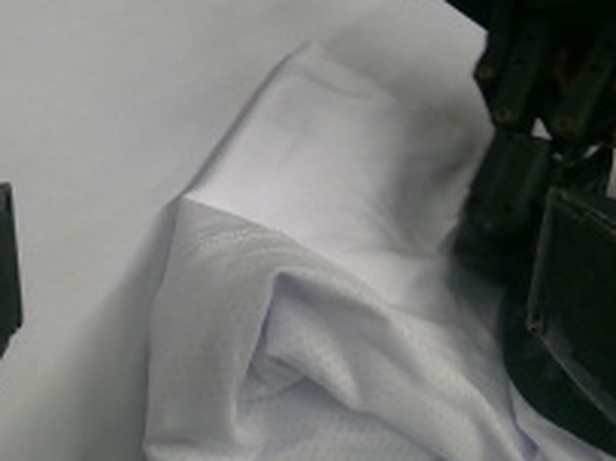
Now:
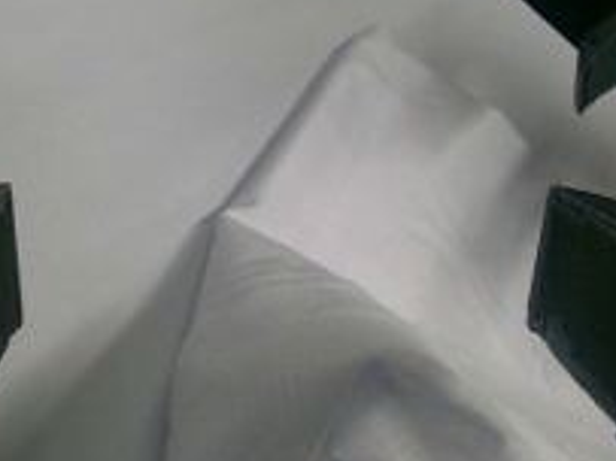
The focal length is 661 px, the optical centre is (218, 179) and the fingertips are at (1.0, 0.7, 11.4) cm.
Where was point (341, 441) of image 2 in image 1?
[271, 340]
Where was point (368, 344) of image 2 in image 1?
[281, 266]
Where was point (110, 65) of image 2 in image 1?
[84, 93]
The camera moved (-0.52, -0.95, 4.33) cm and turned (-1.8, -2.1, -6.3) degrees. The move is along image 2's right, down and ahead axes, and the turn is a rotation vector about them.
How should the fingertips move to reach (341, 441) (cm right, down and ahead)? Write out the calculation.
In image 1: (271, 340)
Lens distortion: small
Without the rotation = (271, 340) rotated by (1.8, 2.1, 6.3) degrees = (278, 325)
Shift in y = 325 - 441 = -116 px
Pixels from centre = 325 - 179 = 146 px
Depth = (focal length · move down - pixels from centre · move ahead) / shift = (661 · (-0.95) - 146 · 4.33) / (-116) = (-627.95 - 632.18) / (-116) = -1260.13 / (-116) = 10.9 cm
Right of the camera = (x - centre x) · depth / focal length = (341 - 218) · 10.9 / 661 = 2.0 cm
Down from the camera = (y - centre y) · depth / focal length = (441 - 179) · 10.9 / 661 = 4.3 cm
From the fingertips = (right, down, depth) - fingertips = (2.0, 4.3, 10.9) - (1.0, 0.7, 11.4) = (1.0, 3.6, -0.5) cm
Between the fingers? no
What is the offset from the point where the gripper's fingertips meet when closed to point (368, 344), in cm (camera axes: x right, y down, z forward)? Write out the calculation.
In image 1: (281, 266)
Lens distortion: small
Without the rotation = (281, 266) rotated by (1.8, 2.1, 6.3) degrees = (296, 253)
Shift in y = 253 - 344 = -91 px
Pixels from centre = 253 - 179 = 74 px
Depth = (focal length · move down - pixels from centre · move ahead) / shift = (661 · (-0.95) - 74 · 4.33) / (-91) = (-627.95 - 320.42) / (-91) = -948.37 / (-91) = 10.4 cm
Right of the camera = (x - centre x) · depth / focal length = (368 - 218) · 10.4 / 661 = 2.4 cm
Down from the camera = (y - centre y) · depth / focal length = (344 - 179) · 10.4 / 661 = 2.6 cm
From the fingertips = (right, down, depth) - fingertips = (2.4, 2.6, 10.4) - (1.0, 0.7, 11.4) = (1.4, 1.9, -1.0) cm
Between the fingers? maybe
